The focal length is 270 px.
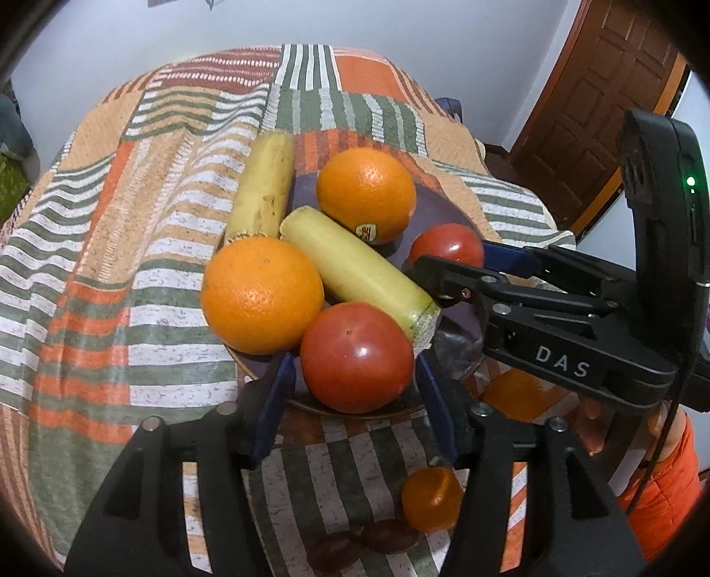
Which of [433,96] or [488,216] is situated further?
[433,96]

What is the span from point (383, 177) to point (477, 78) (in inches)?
66.62

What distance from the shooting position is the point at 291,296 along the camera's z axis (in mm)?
119

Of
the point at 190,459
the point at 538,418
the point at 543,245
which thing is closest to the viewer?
the point at 190,459

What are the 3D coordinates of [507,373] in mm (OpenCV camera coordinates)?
(89, 51, 136)

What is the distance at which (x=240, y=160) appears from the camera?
21.5cm

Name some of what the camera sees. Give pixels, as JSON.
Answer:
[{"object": "quilt", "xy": [89, 275]}]

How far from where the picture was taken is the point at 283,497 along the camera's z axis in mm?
97

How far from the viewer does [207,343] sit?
13.5 cm

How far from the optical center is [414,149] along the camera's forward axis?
0.32 meters

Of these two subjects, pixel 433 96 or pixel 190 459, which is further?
pixel 433 96

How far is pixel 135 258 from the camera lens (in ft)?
0.51

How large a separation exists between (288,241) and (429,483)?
0.15 m

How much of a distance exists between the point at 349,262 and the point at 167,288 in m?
0.11

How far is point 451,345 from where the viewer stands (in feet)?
0.50

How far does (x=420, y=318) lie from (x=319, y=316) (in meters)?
0.05

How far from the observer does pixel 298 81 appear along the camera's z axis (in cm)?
31.8

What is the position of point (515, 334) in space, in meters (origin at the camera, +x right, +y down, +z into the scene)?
(0.054, 0.016, 0.081)
